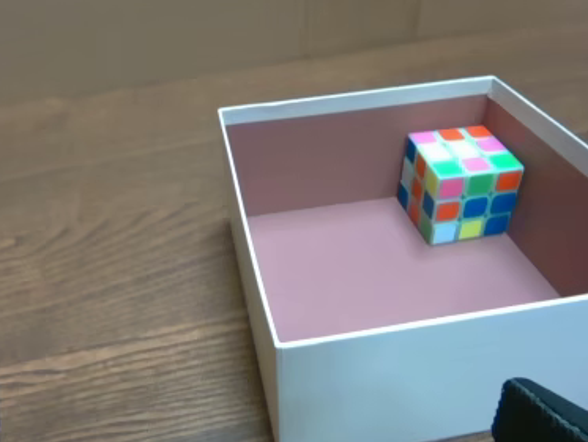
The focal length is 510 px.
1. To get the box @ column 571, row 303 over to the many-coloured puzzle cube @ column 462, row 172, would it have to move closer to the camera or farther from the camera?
Farther
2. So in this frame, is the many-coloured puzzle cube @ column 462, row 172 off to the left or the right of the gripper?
Right
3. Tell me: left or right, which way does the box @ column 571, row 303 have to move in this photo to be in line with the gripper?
Left
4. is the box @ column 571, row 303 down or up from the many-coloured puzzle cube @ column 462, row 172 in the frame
Down
